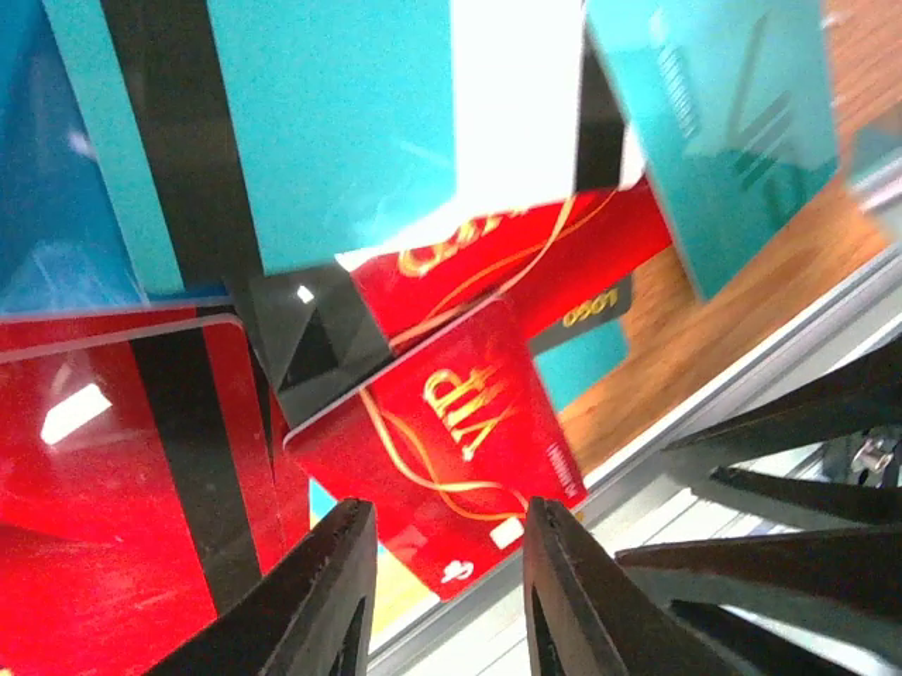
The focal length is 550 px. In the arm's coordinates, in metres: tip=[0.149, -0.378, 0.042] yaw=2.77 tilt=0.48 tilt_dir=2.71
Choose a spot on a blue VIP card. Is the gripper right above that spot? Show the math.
Blue VIP card: pixel (722, 80)
Where the gripper would land: (389, 435)
Offset right in the image: about 0.079 m
Offset up in the image: about 0.068 m
Image right, in the arm's axes = (cos(yaw), sin(yaw)) = (cos(2.77), sin(2.77)) = (-0.932, 0.363)
Image up, in the arm's axes = (-sin(yaw), cos(yaw)) = (-0.363, -0.932)
Move = offset right * image right + offset up * image up = 0.079 * (-0.932, 0.363) + 0.068 * (-0.363, -0.932) = (-0.098, -0.035) m
Goal = tip + move = (0.149, -0.378) + (-0.098, -0.035) = (0.051, -0.413) m
Length of the move = sqrt((-0.098)^2 + (-0.035)^2) = 0.104 m
Lined up (within 0.02 m)? 0.104 >= 0.02, so no
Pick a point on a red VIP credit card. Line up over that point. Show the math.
Red VIP credit card: pixel (448, 440)
Where the gripper would land: (389, 435)
Offset right in the image: about 0.015 m
Offset up in the image: about -0.007 m
Image right, in the arm's axes = (cos(yaw), sin(yaw)) = (cos(2.77), sin(2.77)) = (-0.932, 0.363)
Image up, in the arm's axes = (-sin(yaw), cos(yaw)) = (-0.363, -0.932)
Move = offset right * image right + offset up * image up = 0.015 * (-0.932, 0.363) + (-0.007) * (-0.363, -0.932) = (-0.011, 0.012) m
Goal = tip + move = (0.149, -0.378) + (-0.011, 0.012) = (0.138, -0.366) m
Length of the move = sqrt((-0.011)^2 + 0.012^2) = 0.016 m
Already lined up (within 0.02 m)? 0.016 < 0.02, so yes
